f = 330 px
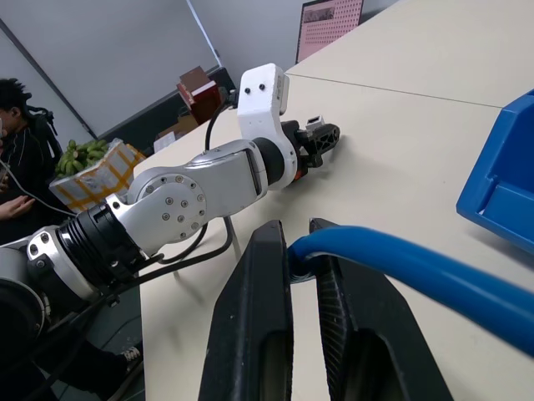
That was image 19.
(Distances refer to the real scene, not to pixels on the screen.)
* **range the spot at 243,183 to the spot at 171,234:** 7.1 cm.
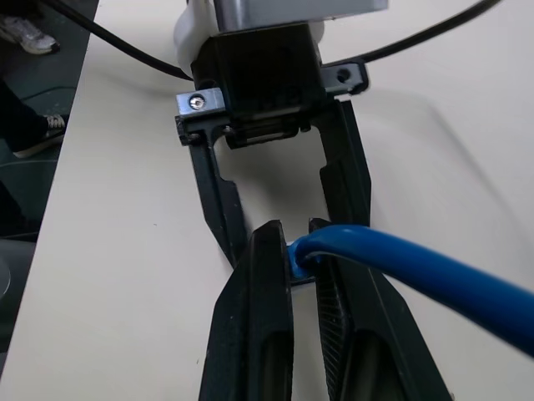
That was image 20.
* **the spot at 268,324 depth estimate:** 6.0 cm.
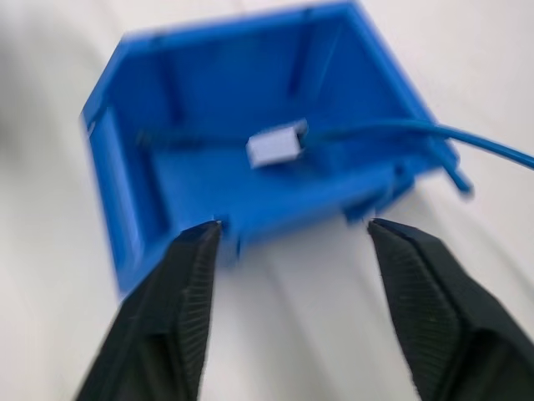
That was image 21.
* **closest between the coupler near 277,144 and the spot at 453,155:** The spot at 453,155.
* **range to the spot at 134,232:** 15.0 cm.
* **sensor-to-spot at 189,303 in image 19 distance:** 28.6 cm.
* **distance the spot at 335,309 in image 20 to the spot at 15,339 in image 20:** 13.7 cm.
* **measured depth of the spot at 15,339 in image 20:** 13.2 cm.
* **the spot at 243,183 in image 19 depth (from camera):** 27.5 cm.
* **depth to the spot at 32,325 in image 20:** 13.5 cm.
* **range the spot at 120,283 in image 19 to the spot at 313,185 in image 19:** 20.0 cm.
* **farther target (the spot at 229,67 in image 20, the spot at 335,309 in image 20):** The spot at 229,67 in image 20.
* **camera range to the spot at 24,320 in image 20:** 13.6 cm.
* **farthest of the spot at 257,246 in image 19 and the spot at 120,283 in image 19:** The spot at 120,283 in image 19.
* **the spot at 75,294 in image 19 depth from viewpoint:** 22.6 cm.
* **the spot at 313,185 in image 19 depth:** 34.1 cm.
